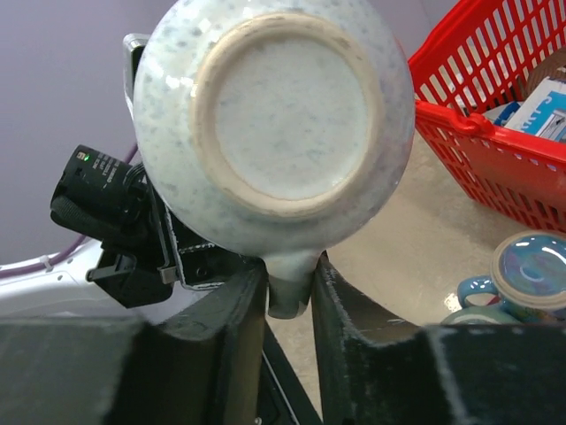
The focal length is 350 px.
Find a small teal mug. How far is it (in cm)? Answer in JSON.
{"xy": [527, 278], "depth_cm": 32.4}
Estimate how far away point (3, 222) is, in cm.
60.9
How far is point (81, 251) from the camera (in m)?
0.342
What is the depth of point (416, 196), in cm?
60.4
